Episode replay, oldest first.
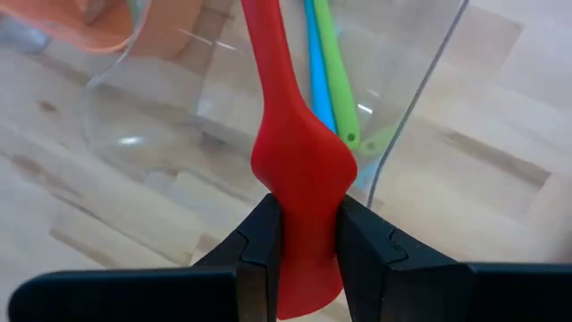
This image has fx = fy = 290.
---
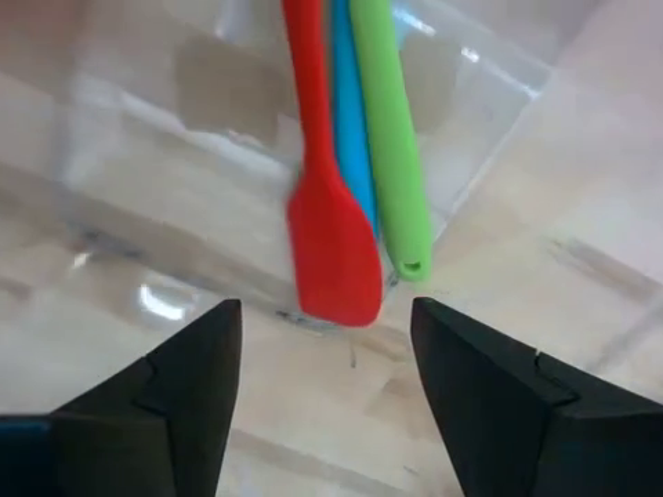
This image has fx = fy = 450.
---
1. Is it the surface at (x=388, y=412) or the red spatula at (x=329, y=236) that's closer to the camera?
The red spatula at (x=329, y=236)
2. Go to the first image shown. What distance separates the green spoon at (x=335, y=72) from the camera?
8.9 inches
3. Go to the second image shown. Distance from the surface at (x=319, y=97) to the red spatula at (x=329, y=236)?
2.0 inches
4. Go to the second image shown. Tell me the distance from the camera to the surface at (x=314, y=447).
9.7 inches
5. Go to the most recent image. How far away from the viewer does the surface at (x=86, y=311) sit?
7.7 inches
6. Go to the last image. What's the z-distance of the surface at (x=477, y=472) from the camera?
3.2 inches
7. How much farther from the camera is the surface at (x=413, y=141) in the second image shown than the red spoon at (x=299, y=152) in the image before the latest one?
2.6 inches
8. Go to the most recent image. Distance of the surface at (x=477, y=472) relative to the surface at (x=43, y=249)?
7.1 inches
